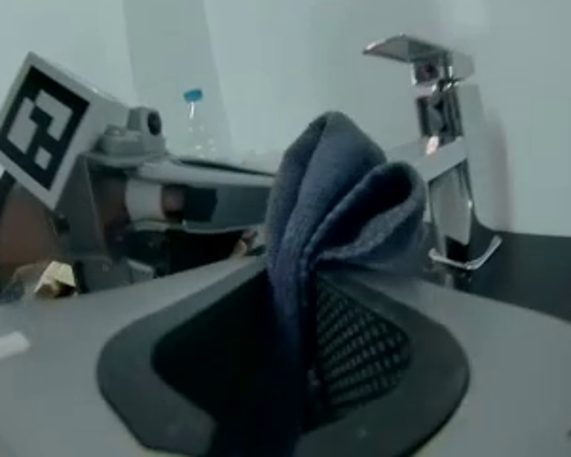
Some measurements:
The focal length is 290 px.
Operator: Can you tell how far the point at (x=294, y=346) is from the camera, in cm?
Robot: 11.3 cm
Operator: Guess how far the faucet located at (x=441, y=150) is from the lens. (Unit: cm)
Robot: 18.2 cm
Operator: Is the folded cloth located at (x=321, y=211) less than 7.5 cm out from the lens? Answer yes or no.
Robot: no
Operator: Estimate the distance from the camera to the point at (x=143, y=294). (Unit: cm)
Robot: 7.9 cm
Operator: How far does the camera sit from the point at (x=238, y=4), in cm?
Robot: 42.6 cm
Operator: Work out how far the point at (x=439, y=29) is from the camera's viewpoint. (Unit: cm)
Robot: 21.6 cm
